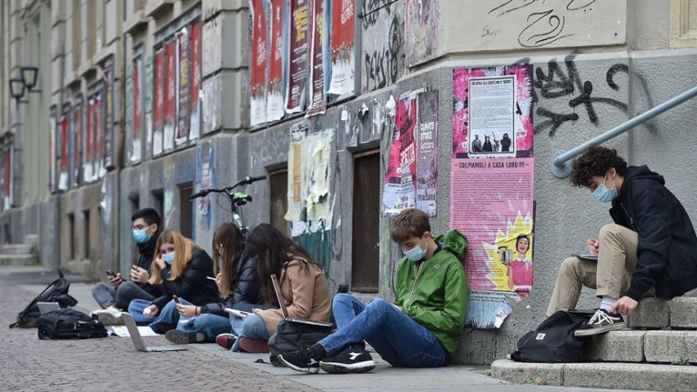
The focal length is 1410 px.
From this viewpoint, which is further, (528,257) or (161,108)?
(161,108)

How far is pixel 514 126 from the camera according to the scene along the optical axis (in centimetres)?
948

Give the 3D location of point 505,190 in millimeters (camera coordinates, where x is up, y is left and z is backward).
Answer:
(38, -1060, -9500)

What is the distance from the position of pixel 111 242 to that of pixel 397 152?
12.9m

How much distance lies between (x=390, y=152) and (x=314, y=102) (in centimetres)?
303

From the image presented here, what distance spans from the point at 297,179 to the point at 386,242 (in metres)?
3.08

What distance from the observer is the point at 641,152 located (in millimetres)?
9312

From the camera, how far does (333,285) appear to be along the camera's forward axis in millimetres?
13047

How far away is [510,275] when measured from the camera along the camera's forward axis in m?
9.48

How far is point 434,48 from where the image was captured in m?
9.88

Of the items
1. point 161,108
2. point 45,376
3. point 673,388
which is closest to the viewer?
point 673,388

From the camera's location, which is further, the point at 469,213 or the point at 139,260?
the point at 139,260

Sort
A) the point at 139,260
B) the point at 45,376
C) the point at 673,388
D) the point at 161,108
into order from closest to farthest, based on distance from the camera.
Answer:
the point at 673,388 → the point at 45,376 → the point at 139,260 → the point at 161,108

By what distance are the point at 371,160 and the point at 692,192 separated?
145 inches

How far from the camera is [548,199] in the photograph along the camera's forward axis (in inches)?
370

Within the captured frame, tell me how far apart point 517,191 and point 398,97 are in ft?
5.20

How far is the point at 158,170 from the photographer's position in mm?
19891

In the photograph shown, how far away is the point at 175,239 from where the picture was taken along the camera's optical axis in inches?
494

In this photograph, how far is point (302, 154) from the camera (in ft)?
45.5

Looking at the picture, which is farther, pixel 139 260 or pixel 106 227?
pixel 106 227

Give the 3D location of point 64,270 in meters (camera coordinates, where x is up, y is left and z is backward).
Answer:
(-1.44, 5.49, -27.22)

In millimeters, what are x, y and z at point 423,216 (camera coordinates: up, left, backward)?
(-135, -498, -9320)

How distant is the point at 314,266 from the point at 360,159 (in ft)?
8.64
